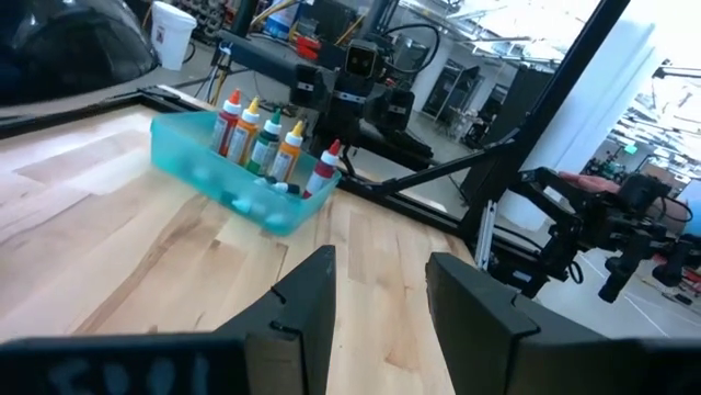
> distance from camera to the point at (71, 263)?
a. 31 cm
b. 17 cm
a
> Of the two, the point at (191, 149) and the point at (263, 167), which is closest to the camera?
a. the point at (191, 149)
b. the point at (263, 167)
a
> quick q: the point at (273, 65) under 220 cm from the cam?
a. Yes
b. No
a
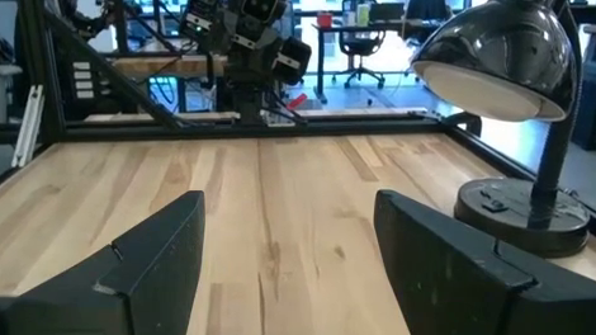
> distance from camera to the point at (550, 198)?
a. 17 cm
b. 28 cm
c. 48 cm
c
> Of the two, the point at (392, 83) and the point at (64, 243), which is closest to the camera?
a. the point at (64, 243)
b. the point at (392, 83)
a
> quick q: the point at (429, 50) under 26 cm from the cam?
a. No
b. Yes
a
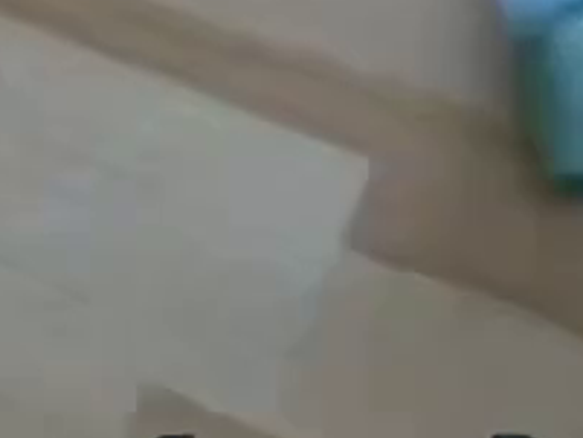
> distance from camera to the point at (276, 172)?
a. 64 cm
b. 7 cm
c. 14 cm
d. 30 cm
c
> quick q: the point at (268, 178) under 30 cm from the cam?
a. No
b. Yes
b
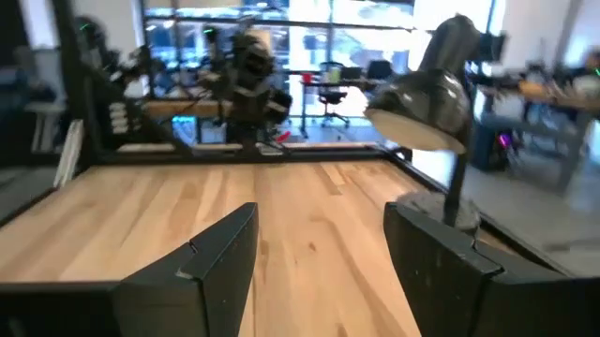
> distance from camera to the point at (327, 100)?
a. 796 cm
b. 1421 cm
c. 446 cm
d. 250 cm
c
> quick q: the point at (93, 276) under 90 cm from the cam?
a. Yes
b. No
a
